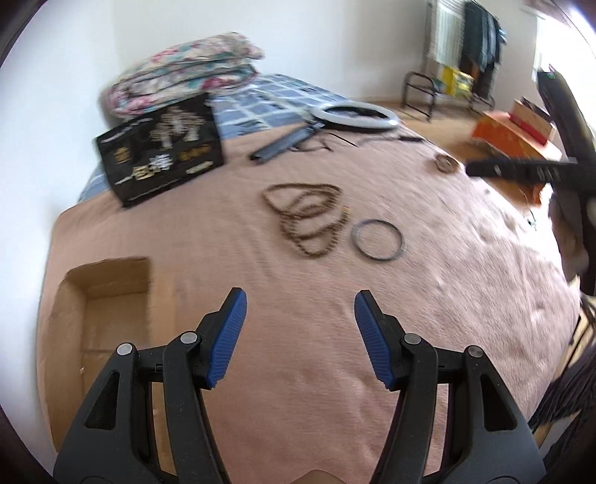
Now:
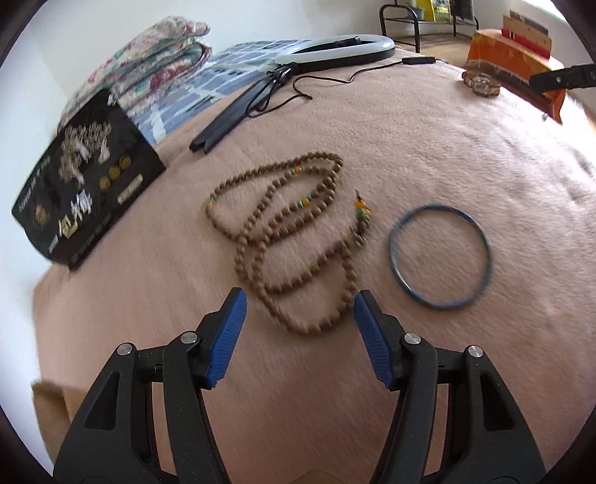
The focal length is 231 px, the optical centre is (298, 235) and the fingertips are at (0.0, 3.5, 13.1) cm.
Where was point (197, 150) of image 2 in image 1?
[253, 160]
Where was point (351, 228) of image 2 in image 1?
[338, 220]
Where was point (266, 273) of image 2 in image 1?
[296, 230]
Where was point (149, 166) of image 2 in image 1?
[218, 158]
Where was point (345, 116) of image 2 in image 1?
[348, 168]
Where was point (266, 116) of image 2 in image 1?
[302, 154]
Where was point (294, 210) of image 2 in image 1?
[313, 207]
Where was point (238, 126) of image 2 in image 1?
[282, 154]
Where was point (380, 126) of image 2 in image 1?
[366, 178]
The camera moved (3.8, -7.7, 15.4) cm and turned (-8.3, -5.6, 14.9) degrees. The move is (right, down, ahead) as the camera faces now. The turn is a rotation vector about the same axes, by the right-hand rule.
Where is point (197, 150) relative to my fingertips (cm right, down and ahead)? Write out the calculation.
Match in image 1: (253, 160)
Lens distortion: too large to triangulate
Depth by eye: about 26.0 cm
Right of the camera: about -12.9 cm
Down from the camera: about -10.8 cm
Offset = (right, down, depth) - fingertips = (-12.9, -10.8, 26.0) - (0.0, 3.5, 13.1) = (-12.9, -14.3, 12.9) cm
If I closed now, would that point be between the fingertips? no
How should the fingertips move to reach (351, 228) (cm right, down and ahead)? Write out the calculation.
Match in image 1: (338, 220)
Lens distortion: small
Without the rotation = (338, 220) rotated by (8.3, 5.6, -14.9) degrees = (353, 172)
Shift in y = 172 - 228 = -56 px
Pixels from centre = 172 - 235 = -63 px
Depth = (focal length * move down - pixels from centre * move ahead) / shift = (231 * (-7.7) - (-63) * 15.4) / (-56) = (-1778.7 - (-970.2)) / (-56) = -808.5 / (-56) = 14.4 cm
Right of the camera = (x - centre x) * depth / focal length = (351 - 298) * 14.4 / 231 = 3.3 cm
Down from the camera = (y - centre y) * depth / focal length = (228 - 235) * 14.4 / 231 = -0.4 cm
Offset = (right, down, depth) - fingertips = (3.3, -0.4, 14.4) - (0.0, 3.5, 13.1) = (3.3, -3.9, 1.3) cm
If I closed now, would that point be between the fingertips? no
